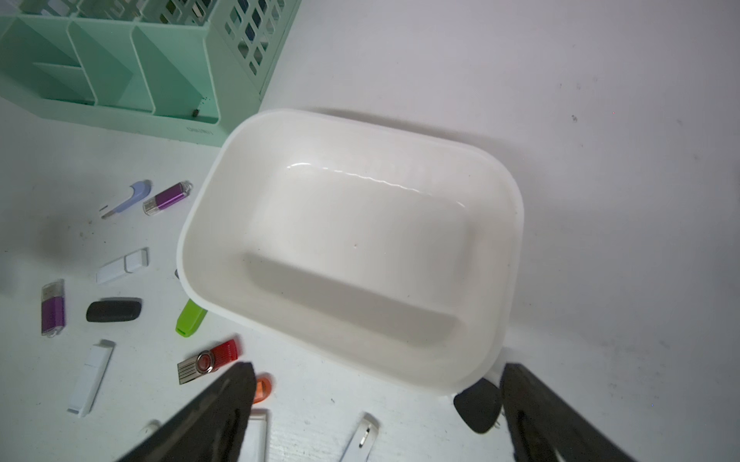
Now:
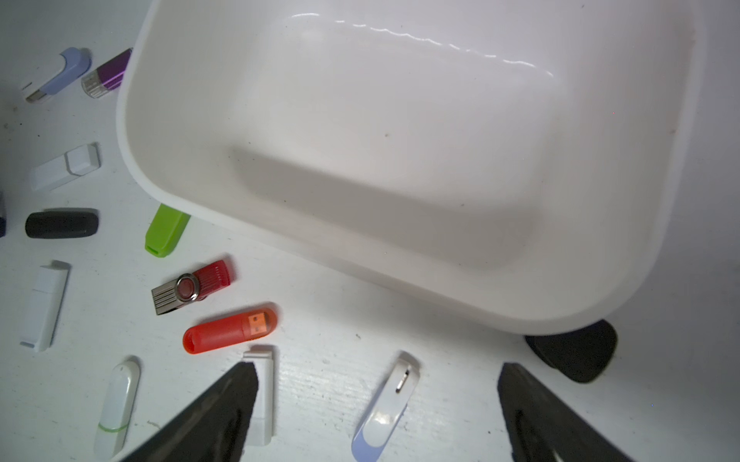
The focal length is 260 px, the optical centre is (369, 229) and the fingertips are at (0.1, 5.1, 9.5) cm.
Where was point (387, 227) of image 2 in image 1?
[356, 314]
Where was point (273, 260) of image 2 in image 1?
[270, 340]
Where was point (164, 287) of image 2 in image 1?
[187, 361]
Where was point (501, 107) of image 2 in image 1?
[431, 226]
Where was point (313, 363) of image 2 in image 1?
[298, 424]
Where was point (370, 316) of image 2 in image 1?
[342, 384]
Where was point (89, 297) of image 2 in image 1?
[126, 370]
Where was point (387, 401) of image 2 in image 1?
[352, 455]
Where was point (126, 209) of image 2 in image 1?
[163, 298]
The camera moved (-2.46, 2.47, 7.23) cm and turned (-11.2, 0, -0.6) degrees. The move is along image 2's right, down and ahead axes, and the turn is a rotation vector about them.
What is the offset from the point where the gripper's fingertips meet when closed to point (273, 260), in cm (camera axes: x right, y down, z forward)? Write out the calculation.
In image 1: (270, 340)
Lens distortion: small, but non-square pixels can throw off triangulation
Estimated depth ≈ 17.6 cm
Right of the camera ≈ -6.5 cm
Down from the camera ≈ 1.9 cm
Offset = (right, down, depth) - fingertips = (-6.5, 1.9, 17.6) - (0.1, 5.1, 9.5) = (-6.6, -3.2, 8.1) cm
Between the fingers? no
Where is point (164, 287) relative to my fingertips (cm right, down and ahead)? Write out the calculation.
In image 1: (187, 361)
Lens distortion: small
Without the rotation = (187, 361) rotated by (11.2, 0, 0.6) degrees = (199, 300)
Disparity in x = 199 - 164 = 35 px
Pixels from centre = 199 - 369 = -170 px
Depth = (focal length * move right - pixels from centre * move ahead) / disparity = (260 * (-2.46) - (-170) * 7.23) / 35 = (-639.6 - (-1229.1)) / 35 = 589.5 / 35 = 16.8 cm
Right of the camera ≈ -13.3 cm
Down from the camera ≈ 3.5 cm
Offset = (right, down, depth) - fingertips = (-13.3, 3.5, 16.8) - (0.1, 5.1, 9.5) = (-13.4, -1.6, 7.3) cm
Between the fingers? no
